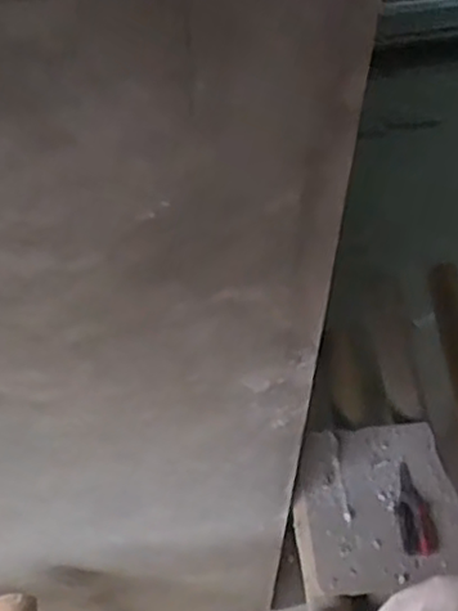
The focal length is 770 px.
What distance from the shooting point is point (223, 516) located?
5.016 ft

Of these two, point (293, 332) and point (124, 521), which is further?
point (124, 521)

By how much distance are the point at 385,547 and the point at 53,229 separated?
0.969m

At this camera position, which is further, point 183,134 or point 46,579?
point 46,579

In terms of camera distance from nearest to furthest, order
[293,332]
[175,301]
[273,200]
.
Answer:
[273,200]
[175,301]
[293,332]

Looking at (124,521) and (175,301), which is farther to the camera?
(124,521)

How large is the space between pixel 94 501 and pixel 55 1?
3.273 feet

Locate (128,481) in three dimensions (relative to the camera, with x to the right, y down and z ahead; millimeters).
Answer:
(-177, 308, 1320)

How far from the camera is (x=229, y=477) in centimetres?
135.0

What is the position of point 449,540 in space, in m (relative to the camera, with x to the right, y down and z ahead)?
(0.426, 0.455, 1.480)

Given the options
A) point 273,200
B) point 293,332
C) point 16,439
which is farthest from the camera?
point 16,439

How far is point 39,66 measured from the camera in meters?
0.596

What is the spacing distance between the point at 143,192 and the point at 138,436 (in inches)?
20.63

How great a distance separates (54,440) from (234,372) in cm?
31.7

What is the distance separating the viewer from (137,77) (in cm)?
62.3

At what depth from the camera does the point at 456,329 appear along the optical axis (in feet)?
6.589

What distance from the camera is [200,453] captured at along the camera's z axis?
1.239m

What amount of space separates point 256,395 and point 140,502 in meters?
0.461

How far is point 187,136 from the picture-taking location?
67.6 centimetres

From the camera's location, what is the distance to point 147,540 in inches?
62.46

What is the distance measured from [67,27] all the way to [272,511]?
1.149 meters

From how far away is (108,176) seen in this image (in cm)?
70.4

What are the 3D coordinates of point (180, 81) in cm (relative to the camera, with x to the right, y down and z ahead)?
(-3.9, -17.7, 63.3)
